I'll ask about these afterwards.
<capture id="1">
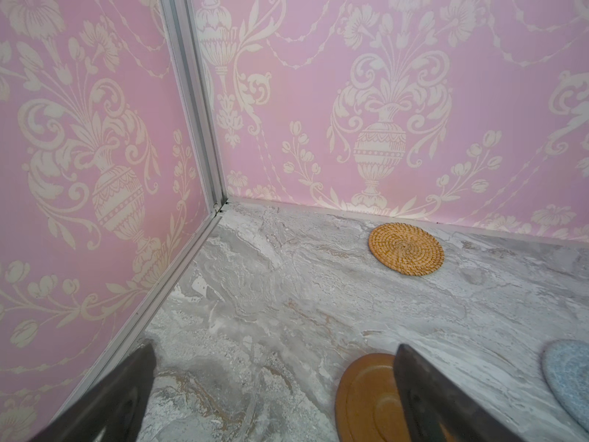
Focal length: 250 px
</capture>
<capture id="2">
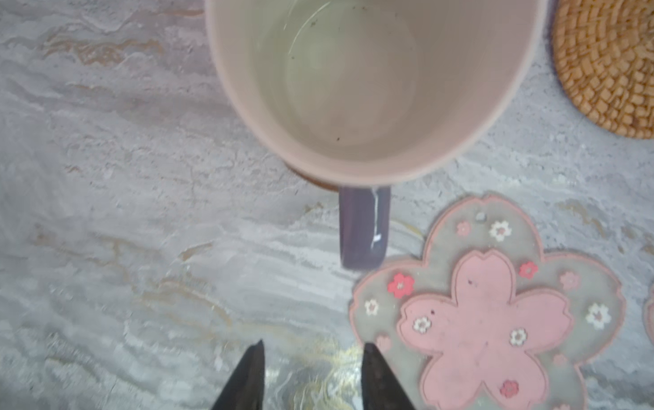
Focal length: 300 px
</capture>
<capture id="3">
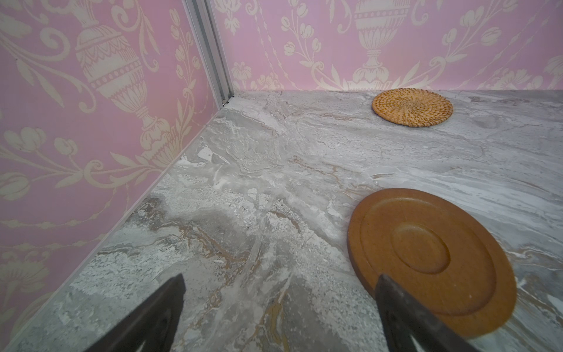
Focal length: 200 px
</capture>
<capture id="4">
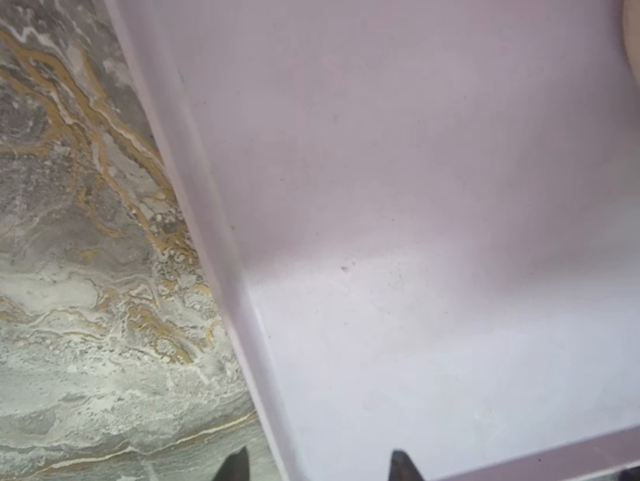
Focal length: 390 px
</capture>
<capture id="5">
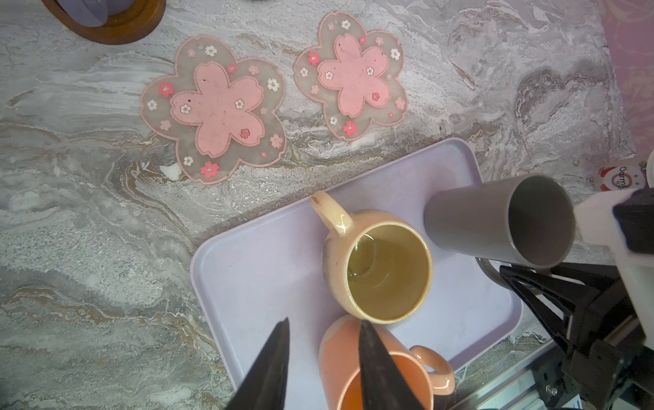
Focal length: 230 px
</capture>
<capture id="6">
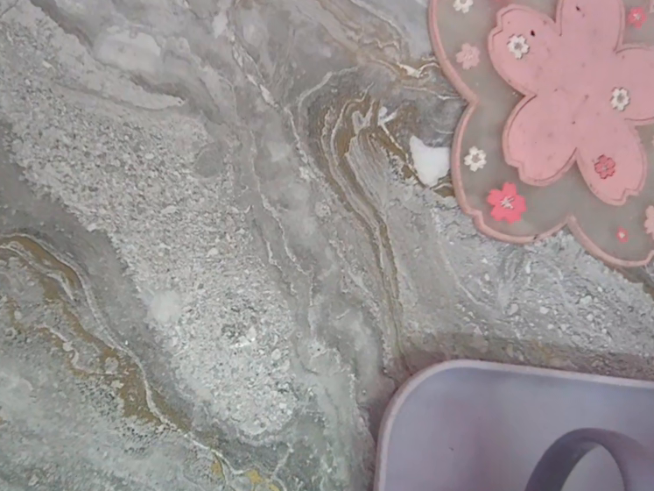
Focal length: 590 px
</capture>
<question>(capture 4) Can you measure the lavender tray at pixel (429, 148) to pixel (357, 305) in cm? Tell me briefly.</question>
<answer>That's roughly 5.9 cm.</answer>
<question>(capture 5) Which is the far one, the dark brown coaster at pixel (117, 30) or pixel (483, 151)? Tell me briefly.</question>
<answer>Probably pixel (483, 151).</answer>
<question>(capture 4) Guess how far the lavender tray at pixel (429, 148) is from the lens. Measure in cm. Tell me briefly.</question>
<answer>Around 13.3 cm.</answer>
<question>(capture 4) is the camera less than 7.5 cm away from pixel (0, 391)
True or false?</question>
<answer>false</answer>
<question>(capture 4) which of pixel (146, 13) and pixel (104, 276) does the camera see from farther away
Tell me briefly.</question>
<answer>That's pixel (104, 276).</answer>
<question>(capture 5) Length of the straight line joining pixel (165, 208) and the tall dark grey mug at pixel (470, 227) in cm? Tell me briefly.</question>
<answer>My estimate is 32.1 cm.</answer>
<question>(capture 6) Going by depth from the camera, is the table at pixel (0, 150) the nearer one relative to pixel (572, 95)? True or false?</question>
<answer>true</answer>
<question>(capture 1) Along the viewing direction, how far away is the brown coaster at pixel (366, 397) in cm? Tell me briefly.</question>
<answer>I'd estimate 25.2 cm.</answer>
